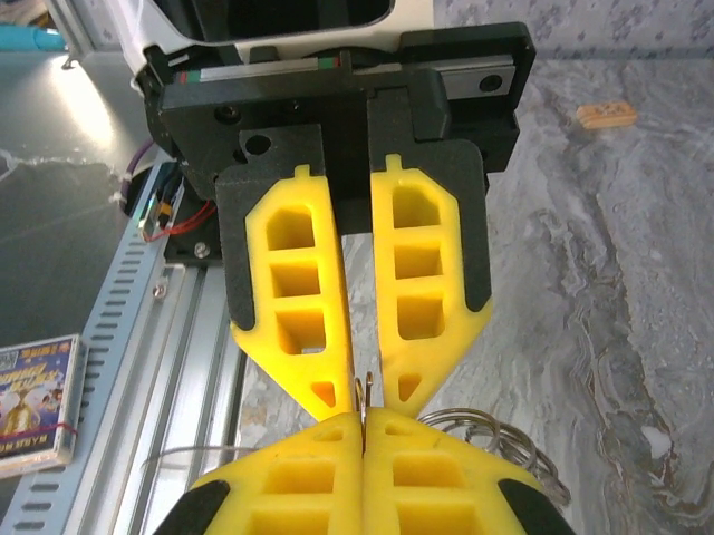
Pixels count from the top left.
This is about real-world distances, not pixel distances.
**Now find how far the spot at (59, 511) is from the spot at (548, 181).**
49.7cm

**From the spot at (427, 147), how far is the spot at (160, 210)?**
38.3cm

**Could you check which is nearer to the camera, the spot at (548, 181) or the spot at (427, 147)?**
the spot at (427, 147)

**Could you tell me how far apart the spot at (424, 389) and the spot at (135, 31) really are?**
32.9cm

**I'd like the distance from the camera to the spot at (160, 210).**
42.1cm

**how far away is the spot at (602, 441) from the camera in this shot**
29.8cm

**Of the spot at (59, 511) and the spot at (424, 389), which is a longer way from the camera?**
the spot at (59, 511)

